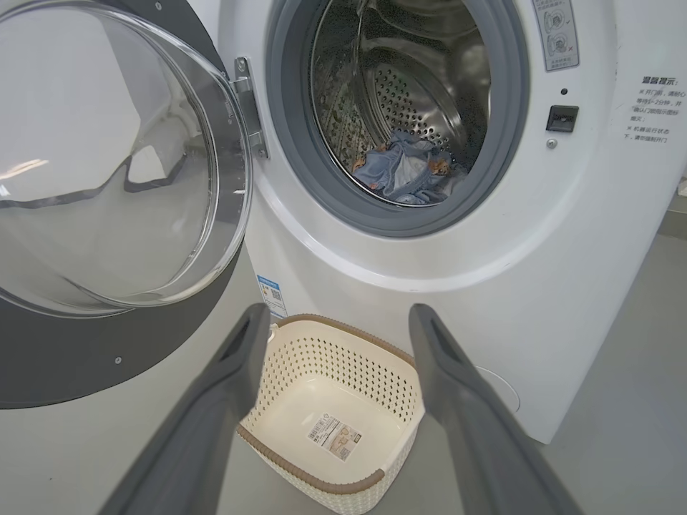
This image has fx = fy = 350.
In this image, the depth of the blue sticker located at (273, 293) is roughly 69.8 cm.
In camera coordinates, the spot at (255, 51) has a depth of 42.4 cm.
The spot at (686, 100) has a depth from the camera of 23.2 cm.
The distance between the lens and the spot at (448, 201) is 39.0 cm.
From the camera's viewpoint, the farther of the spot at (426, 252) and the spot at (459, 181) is the spot at (459, 181).
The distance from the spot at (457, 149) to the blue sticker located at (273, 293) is 43.5 cm.
